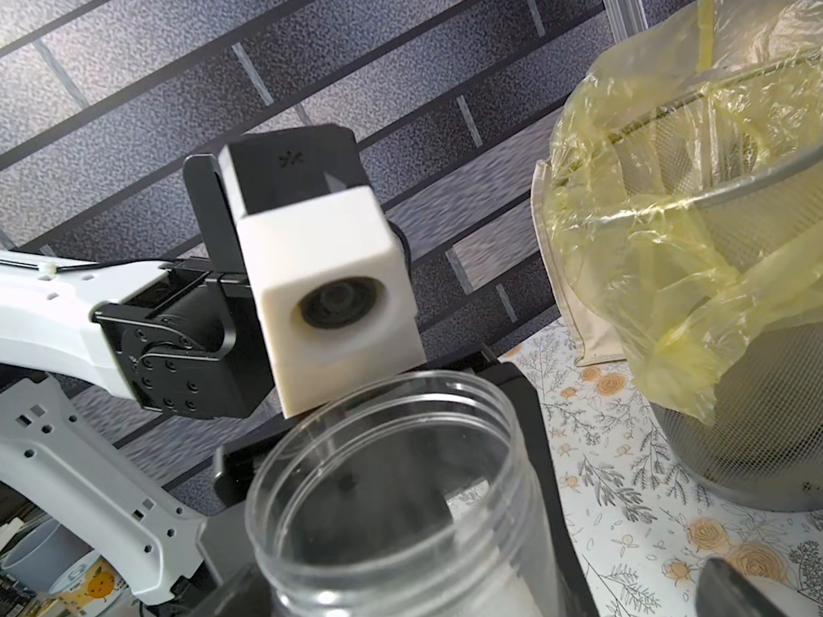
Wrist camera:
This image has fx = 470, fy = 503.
- how much further forward from the fingertips to the yellow bag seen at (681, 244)
a. 18.7 centimeters
b. 38.2 centimeters
c. 77.9 centimeters
d. 159.0 centimeters
- a. 18.7 centimeters
- Does the yellow bag lie on the left-hand or right-hand side of the gripper?
a. right
b. left
- a. right
